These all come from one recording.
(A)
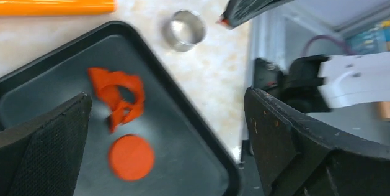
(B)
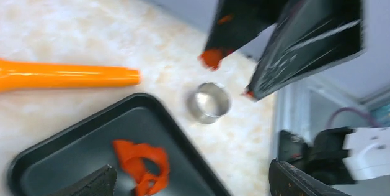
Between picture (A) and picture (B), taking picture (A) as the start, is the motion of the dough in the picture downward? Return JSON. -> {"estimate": "yes"}
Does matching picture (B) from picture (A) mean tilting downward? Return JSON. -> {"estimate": "no"}
